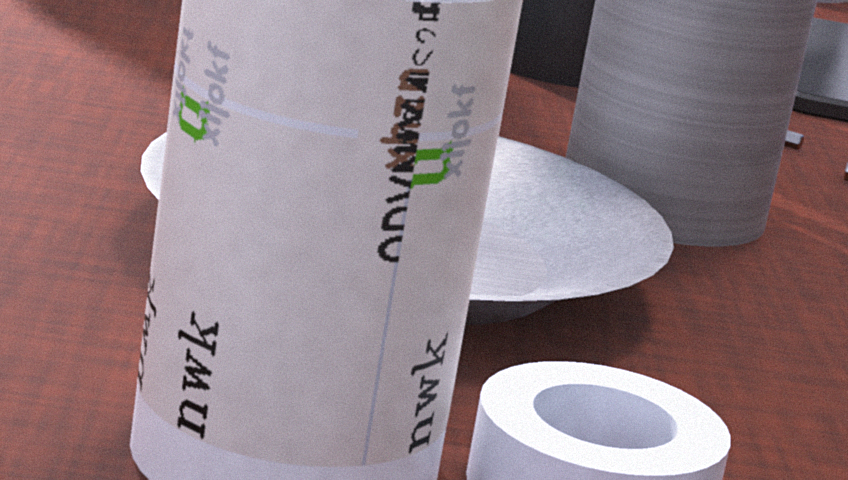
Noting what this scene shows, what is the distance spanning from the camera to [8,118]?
623mm

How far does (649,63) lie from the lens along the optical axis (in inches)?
23.50

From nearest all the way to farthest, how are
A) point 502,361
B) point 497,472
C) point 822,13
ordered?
1. point 497,472
2. point 502,361
3. point 822,13

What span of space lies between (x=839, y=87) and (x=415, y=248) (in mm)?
440

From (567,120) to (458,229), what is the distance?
1.070 ft

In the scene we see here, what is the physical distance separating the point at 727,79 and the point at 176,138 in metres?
0.241

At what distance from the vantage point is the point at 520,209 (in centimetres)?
59.1

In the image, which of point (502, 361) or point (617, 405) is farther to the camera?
point (502, 361)

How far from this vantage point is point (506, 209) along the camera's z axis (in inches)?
23.34

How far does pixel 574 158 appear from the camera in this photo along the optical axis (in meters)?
0.626

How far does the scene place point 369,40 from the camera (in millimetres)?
371

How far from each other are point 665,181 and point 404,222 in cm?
23.1

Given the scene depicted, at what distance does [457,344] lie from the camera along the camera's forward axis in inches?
16.43

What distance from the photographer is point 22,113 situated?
63.0 centimetres

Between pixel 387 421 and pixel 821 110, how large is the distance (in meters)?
0.414

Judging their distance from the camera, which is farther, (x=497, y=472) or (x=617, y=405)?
(x=617, y=405)

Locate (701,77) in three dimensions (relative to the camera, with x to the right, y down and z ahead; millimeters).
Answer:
(81, -48, 593)

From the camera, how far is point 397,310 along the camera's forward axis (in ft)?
1.295

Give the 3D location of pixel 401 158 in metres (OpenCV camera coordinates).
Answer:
(-0.004, -0.015, 0.382)

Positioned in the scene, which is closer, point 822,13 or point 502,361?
point 502,361

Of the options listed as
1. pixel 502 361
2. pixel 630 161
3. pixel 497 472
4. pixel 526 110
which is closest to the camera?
pixel 497 472

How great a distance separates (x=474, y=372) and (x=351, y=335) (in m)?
0.107

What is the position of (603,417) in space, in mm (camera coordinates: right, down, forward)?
(40, 40, 454)
